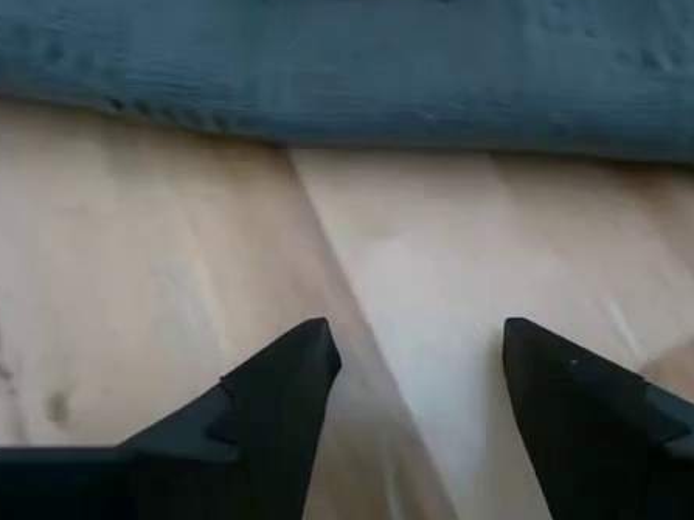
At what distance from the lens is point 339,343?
118 millimetres

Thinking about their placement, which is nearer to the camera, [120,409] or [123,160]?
[120,409]

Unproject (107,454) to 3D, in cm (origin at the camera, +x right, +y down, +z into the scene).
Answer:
(-1.6, 1.3, 3.5)

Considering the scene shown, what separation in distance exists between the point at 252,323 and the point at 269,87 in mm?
61

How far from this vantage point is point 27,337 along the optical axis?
10.5 centimetres

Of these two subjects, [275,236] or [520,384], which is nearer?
[520,384]

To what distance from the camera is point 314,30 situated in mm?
137

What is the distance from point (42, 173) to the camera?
13.2 cm

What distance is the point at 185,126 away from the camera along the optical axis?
13.7cm

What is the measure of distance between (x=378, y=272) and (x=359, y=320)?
0.013 meters

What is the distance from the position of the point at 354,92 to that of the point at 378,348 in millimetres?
66

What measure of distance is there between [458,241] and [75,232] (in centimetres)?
9.7

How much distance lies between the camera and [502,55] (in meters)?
0.132

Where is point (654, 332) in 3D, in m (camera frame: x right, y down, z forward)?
(0.075, 0.018, 0.118)

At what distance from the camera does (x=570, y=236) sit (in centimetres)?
13.0

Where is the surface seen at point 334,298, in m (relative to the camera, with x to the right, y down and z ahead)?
(-0.003, 0.009, 0.123)

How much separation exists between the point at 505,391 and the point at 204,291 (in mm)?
74

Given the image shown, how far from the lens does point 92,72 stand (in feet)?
0.424

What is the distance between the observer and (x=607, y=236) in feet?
0.425

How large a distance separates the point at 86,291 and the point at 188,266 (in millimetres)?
23
